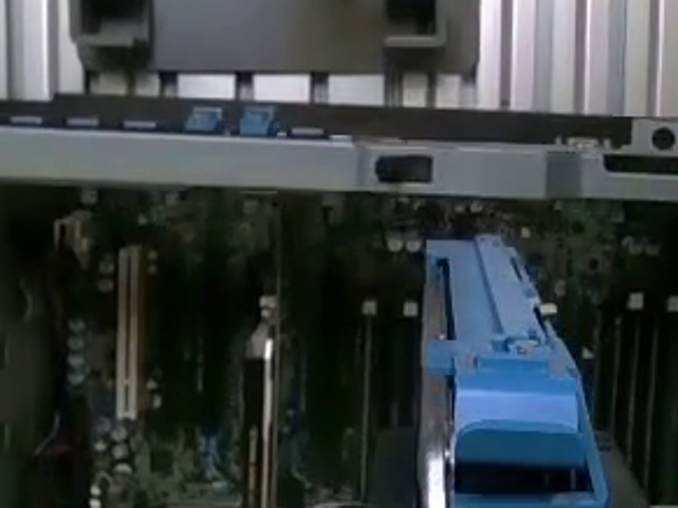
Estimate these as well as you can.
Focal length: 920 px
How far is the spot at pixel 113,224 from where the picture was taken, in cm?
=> 47.6 cm from the camera.
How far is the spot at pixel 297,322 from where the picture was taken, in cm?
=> 48.0 cm from the camera.
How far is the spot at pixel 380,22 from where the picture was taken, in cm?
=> 47.2 cm from the camera.
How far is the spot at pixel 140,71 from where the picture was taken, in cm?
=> 48.1 cm from the camera.
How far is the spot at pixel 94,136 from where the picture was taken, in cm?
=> 32.1 cm from the camera.
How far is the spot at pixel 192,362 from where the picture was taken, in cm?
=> 48.5 cm from the camera.
